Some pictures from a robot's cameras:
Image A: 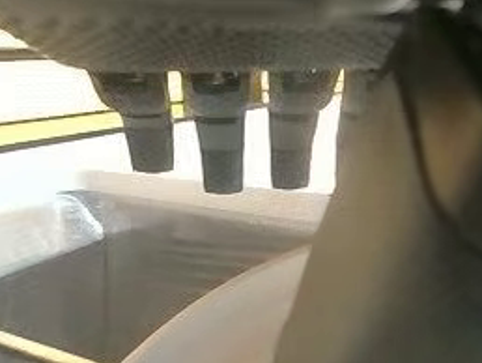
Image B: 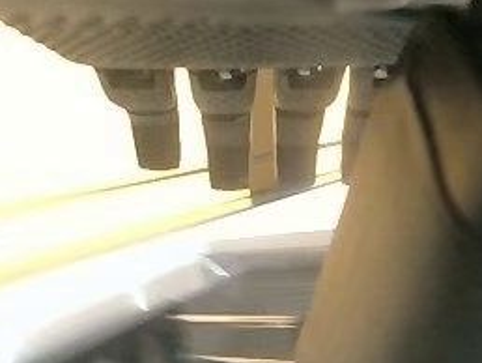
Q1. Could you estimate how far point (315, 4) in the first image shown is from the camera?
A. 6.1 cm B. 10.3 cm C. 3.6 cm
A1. A

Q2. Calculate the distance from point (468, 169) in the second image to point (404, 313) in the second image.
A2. 1.7 cm

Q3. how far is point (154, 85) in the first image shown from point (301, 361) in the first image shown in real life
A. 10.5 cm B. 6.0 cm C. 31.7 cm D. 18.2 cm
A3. B

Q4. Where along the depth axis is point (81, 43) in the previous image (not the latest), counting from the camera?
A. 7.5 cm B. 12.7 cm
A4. A

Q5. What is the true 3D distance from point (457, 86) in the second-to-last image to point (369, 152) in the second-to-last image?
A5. 1.3 cm

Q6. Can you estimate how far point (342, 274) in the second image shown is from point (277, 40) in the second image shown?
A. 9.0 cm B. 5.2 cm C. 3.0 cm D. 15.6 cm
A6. C

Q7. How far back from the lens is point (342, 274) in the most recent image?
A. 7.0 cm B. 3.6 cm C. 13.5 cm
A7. A

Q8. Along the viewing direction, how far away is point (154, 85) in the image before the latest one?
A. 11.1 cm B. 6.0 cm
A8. A

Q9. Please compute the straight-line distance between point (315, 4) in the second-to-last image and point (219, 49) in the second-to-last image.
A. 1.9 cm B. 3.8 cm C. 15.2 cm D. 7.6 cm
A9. A

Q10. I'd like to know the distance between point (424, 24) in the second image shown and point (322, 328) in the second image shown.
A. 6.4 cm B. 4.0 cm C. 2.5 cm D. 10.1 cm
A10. B

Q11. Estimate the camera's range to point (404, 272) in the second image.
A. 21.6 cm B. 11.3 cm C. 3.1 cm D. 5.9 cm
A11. D

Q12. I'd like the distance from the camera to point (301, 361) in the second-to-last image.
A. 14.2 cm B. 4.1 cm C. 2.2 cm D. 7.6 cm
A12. D

